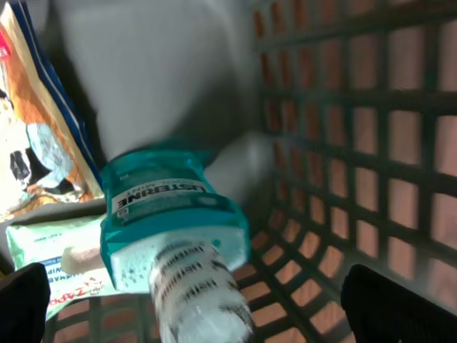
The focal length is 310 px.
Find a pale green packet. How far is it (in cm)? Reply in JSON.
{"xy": [37, 241], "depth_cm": 23.3}
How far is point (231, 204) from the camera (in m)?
0.16
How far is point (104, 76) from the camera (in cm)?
23.0
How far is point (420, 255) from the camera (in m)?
0.15
